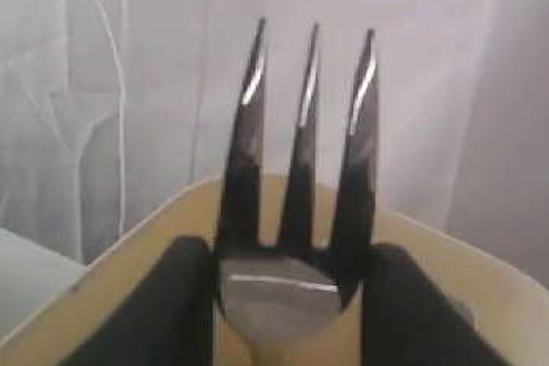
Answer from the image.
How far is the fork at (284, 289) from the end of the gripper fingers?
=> About 0.9 cm straight-line.
